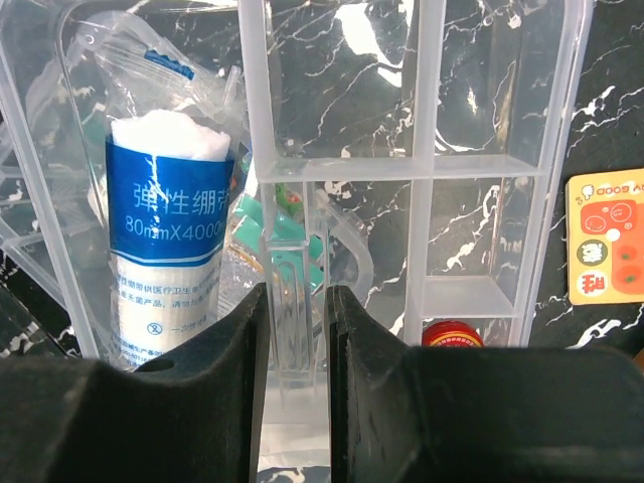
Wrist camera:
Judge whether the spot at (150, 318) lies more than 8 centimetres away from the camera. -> Yes.
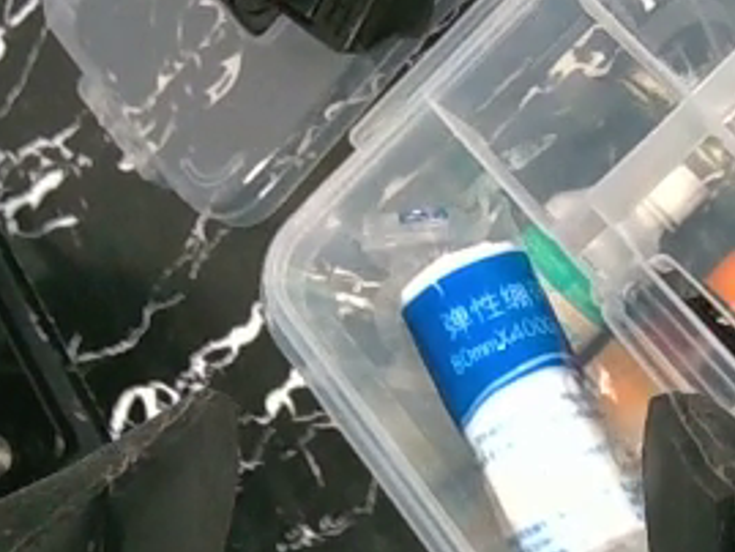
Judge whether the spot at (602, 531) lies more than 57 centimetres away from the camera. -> No.
